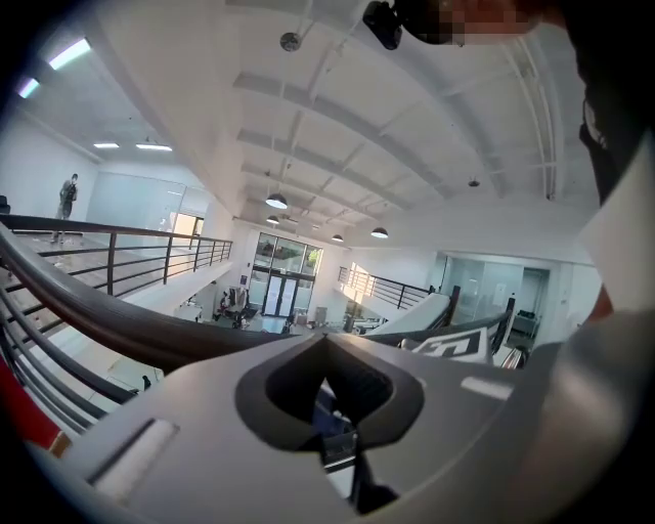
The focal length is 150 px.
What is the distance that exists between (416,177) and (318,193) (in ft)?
9.72

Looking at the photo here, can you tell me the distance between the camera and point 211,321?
19.229 feet

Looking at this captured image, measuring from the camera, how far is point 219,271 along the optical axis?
480.7cm

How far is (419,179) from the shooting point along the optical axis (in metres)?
3.32

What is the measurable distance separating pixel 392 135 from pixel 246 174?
462.2 cm

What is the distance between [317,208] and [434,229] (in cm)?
444.7

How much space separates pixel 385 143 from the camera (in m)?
2.47

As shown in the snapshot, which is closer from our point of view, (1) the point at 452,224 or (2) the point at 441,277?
(1) the point at 452,224

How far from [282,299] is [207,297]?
3673 millimetres

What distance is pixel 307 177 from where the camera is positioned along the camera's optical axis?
14.338 ft

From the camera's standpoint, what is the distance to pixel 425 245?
4043 millimetres

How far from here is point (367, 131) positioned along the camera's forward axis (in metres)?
2.31

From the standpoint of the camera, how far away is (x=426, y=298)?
9.134 feet

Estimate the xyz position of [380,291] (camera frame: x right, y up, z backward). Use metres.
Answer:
(2.033, -1.071, -5.639)

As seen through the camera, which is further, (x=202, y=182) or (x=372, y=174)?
(x=372, y=174)

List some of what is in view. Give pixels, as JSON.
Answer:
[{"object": "handrail", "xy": [103, 329]}]

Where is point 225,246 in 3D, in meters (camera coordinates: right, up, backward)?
(-4.202, 0.698, -5.870)

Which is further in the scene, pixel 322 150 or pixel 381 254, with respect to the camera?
pixel 381 254
